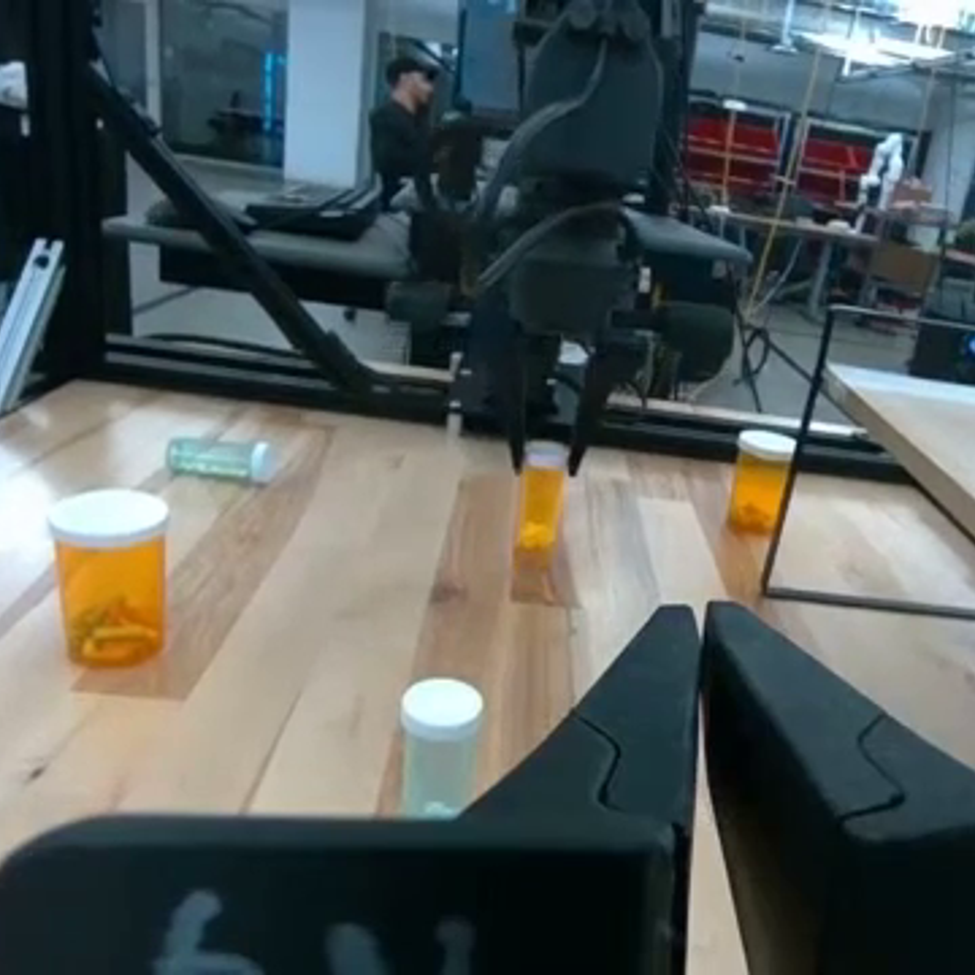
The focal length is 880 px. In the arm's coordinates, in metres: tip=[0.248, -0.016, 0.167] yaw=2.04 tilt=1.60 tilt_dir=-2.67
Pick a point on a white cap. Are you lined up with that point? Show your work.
White cap: pixel (104, 518)
Going straight down, the gripper lands: below the image
Gap right in the image ≈ -0.212 m
Gap up in the image ≈ 0.240 m
Image right, in the arm's axes = (cos(yaw), sin(yaw)) = (cos(2.04), sin(2.04)) = (-0.452, 0.892)
Image up, in the arm's axes = (-sin(yaw), cos(yaw)) = (-0.892, -0.452)
Move = gap right × image right + gap up × image up = -0.212 × (-0.452, 0.892) + 0.240 × (-0.892, -0.452) = (-0.118, -0.298) m
Target = tip + move = (0.248, -0.016) + (-0.118, -0.298) = (0.130, -0.314) m
Length of the move = √((-0.118)² + (-0.298)²) = 0.321 m
Lined up (within 0.02 m)? 0.321 ≥ 0.02, so no
